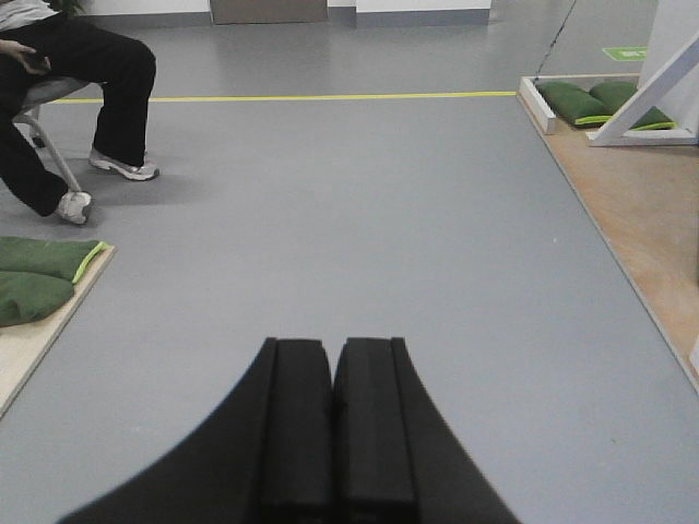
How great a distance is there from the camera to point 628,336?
1326 millimetres

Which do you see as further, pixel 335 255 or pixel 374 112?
pixel 374 112

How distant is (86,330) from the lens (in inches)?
56.98

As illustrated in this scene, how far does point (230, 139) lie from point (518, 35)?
224.5cm

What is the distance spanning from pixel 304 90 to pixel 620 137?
1.585 m

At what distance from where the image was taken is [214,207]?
6.390ft

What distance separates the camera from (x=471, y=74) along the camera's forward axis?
9.930 ft

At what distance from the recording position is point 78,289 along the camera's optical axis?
156.6 cm

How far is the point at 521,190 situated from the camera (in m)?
1.941

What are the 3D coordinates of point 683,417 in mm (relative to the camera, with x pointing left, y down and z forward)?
(-722, 375, 1127)

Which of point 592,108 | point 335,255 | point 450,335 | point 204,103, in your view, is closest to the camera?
point 450,335

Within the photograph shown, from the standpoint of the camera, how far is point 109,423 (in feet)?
3.907

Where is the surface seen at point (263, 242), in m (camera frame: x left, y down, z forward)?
(0.233, 0.018, 1.746)

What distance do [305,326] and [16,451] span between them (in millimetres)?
683

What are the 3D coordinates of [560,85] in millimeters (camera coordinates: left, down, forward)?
(-1046, -706, 2529)

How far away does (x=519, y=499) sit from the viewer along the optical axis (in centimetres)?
100.4

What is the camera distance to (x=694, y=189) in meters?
1.853

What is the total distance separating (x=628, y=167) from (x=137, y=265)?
176.1cm

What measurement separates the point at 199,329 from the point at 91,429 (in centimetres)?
34.6

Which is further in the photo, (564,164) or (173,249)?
(564,164)

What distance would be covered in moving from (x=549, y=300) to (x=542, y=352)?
200mm

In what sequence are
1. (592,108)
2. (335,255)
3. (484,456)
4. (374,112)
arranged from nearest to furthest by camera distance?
(484,456) < (335,255) < (592,108) < (374,112)

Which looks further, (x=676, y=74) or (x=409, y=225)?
(x=676, y=74)
